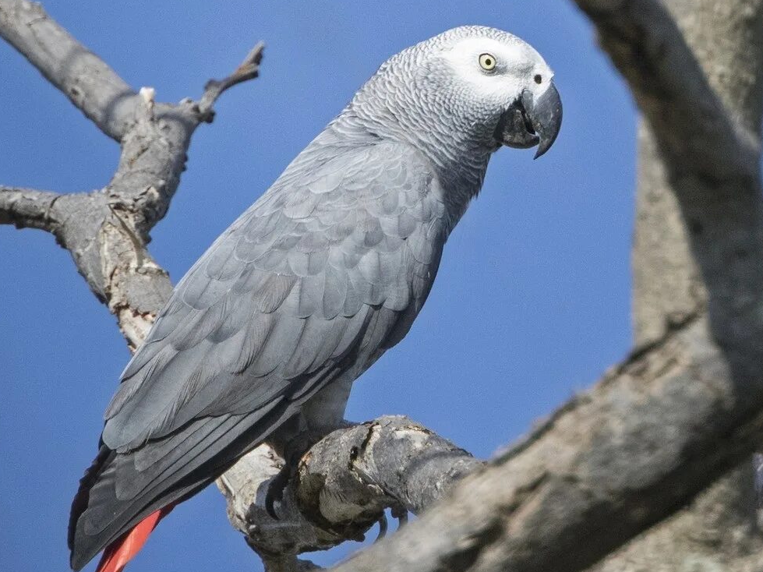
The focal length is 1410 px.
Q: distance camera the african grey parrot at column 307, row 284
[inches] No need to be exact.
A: around 25 in
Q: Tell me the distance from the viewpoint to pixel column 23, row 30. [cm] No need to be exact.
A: around 78 cm
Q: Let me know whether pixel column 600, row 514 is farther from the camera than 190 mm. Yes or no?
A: yes
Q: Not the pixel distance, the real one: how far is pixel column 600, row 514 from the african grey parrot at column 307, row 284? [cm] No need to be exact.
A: around 29 cm
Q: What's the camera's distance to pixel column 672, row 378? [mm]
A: around 350 mm
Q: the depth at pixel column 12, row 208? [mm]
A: around 717 mm
